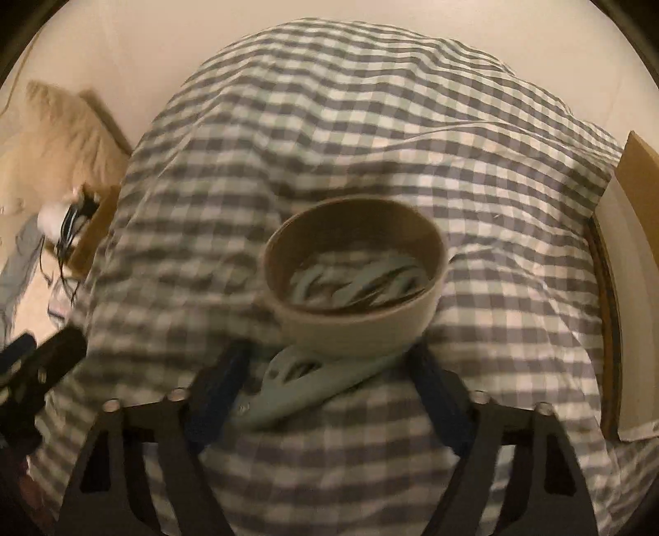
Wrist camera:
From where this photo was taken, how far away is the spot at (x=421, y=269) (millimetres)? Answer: Roughly 126 mm.
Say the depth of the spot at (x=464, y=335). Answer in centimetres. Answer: Around 10.8 cm.
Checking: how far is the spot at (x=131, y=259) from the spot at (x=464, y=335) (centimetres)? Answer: I'd say 18.7 cm.
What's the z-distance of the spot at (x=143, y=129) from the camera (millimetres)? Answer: I'd say 341 mm.
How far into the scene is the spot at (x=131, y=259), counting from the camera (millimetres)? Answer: I'd estimate 117 mm.
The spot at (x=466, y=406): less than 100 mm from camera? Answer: yes
